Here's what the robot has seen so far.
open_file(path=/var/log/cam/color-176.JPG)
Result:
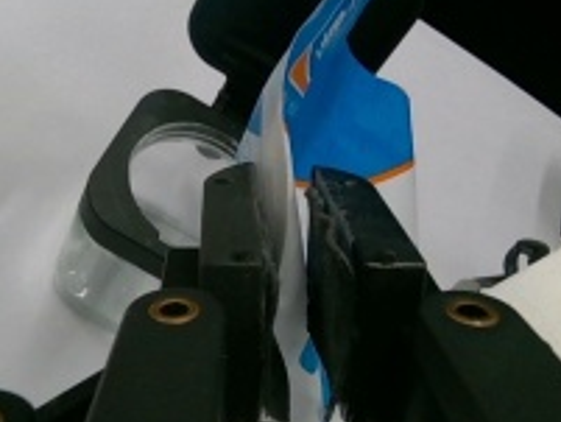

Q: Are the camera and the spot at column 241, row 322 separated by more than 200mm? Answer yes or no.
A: No
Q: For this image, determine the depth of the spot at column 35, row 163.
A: About 288mm
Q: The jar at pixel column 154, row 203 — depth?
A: About 223mm
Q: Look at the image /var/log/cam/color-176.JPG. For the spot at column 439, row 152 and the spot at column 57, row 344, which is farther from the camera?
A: The spot at column 439, row 152
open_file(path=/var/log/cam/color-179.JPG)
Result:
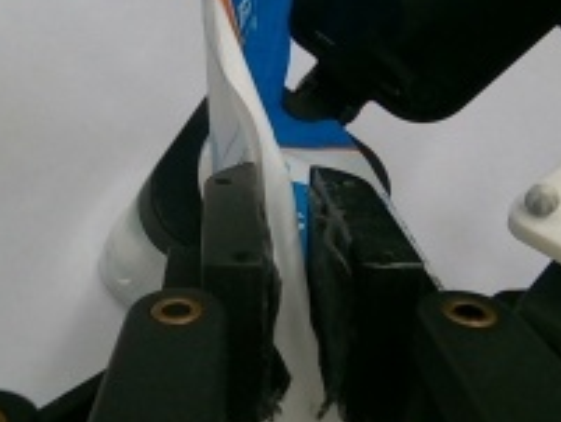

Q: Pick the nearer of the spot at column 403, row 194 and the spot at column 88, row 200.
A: The spot at column 88, row 200
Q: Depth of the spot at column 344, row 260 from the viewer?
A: About 88mm
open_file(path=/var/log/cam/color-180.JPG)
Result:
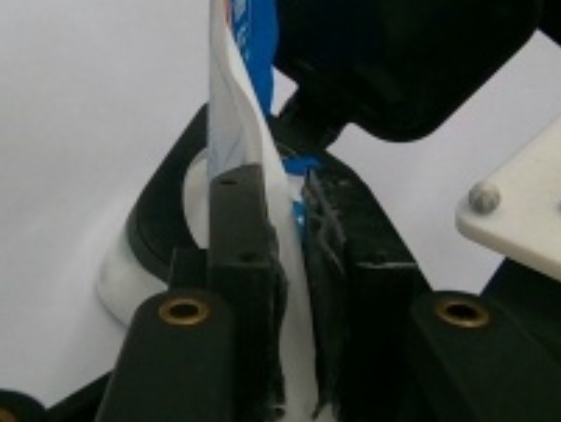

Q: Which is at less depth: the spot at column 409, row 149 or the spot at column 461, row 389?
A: The spot at column 461, row 389
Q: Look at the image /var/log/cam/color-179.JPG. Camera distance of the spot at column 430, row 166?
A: About 349mm
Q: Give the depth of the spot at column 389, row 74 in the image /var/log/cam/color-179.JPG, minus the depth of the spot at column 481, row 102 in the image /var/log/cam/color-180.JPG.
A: -199mm
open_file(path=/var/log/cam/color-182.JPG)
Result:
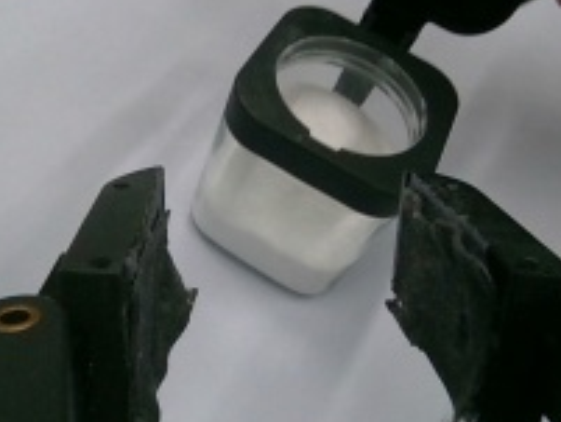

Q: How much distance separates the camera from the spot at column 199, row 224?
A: About 253mm
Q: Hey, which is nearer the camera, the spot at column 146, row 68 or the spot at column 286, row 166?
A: The spot at column 286, row 166
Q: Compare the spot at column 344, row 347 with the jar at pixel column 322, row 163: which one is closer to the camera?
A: The jar at pixel column 322, row 163
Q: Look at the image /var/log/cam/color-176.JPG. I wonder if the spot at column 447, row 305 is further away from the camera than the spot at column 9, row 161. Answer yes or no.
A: No
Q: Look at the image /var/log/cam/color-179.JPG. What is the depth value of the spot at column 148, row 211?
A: About 174mm
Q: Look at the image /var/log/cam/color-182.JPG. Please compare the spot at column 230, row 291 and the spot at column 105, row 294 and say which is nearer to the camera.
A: The spot at column 105, row 294
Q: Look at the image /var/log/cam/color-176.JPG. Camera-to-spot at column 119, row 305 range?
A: About 250mm
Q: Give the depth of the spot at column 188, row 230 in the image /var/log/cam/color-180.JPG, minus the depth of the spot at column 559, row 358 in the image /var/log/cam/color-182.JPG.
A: 111mm
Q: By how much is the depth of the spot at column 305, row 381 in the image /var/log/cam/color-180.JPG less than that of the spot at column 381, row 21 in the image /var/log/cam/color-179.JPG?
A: 106mm
